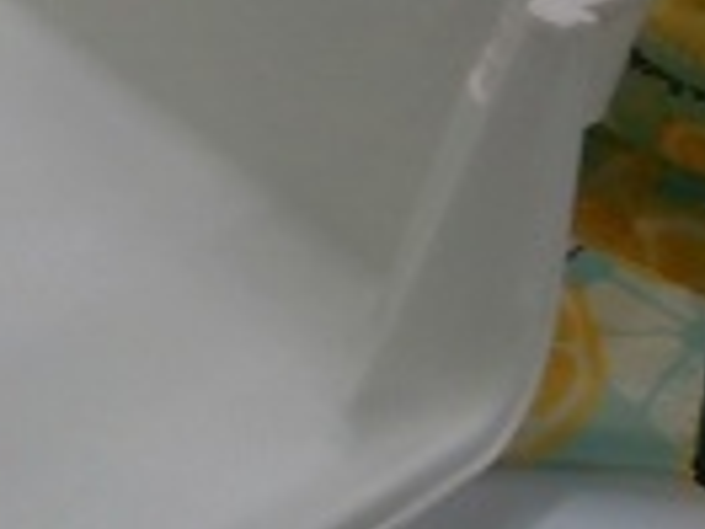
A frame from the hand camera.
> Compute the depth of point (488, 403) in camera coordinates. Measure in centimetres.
about 17.6 centimetres
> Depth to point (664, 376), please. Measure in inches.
about 7.9 inches
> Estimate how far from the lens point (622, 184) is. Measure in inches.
about 9.8 inches
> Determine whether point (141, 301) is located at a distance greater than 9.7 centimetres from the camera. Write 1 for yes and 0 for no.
1
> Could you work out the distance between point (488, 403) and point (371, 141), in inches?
about 2.4 inches
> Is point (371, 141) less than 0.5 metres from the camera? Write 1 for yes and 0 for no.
1
